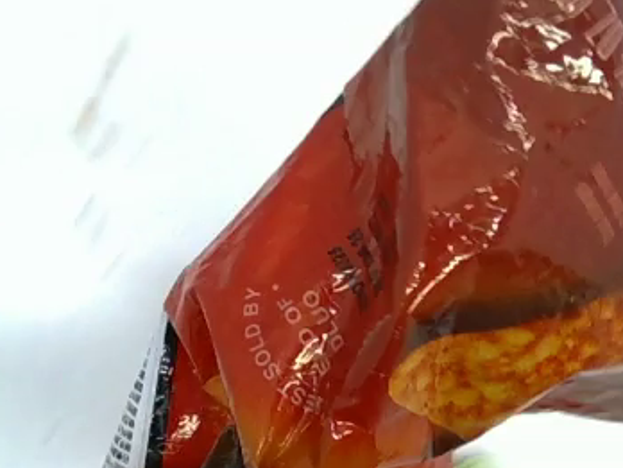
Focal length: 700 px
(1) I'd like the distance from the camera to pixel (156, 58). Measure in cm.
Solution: ~34.8 centimetres
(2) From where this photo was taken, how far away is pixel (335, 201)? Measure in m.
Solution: ~0.112 metres
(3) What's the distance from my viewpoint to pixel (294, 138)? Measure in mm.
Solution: ~353 millimetres
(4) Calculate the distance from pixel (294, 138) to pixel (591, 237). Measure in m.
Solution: ~0.260 metres
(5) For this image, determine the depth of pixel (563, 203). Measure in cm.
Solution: ~10.0 centimetres
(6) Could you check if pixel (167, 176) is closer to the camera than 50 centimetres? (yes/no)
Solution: Yes
